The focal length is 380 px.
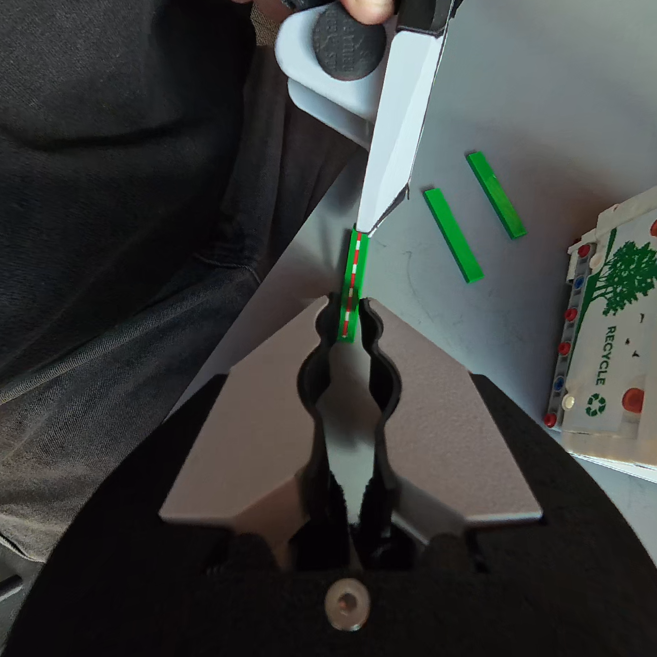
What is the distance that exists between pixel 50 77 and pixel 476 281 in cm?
19.1

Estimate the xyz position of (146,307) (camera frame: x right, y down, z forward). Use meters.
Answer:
(-0.127, -0.013, 0.281)

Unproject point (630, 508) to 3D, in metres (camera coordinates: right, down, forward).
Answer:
(0.129, 0.077, 0.151)

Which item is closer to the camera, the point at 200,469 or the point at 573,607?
the point at 573,607

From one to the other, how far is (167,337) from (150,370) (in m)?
0.03

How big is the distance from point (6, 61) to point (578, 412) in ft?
0.81

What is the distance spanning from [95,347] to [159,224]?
0.10 m

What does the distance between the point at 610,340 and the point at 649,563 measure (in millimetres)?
108

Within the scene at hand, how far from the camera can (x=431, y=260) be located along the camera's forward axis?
17.2cm

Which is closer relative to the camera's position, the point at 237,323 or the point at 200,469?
the point at 200,469

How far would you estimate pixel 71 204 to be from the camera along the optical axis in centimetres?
17.1

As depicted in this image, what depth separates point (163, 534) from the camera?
2.47 inches

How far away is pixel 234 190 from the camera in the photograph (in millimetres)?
318

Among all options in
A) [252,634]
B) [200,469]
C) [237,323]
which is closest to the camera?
[252,634]

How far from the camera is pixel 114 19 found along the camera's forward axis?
17.7 centimetres

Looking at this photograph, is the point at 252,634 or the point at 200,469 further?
the point at 200,469

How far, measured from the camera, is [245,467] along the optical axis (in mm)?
73

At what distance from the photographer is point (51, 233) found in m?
0.17

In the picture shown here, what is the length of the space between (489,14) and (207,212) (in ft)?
0.69

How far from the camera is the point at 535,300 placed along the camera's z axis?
17.5 cm

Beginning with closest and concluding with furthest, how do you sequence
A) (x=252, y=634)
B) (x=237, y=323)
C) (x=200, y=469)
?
1. (x=252, y=634)
2. (x=200, y=469)
3. (x=237, y=323)

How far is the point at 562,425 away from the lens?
0.15 metres

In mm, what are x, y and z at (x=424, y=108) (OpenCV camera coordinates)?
(35, -78, 137)
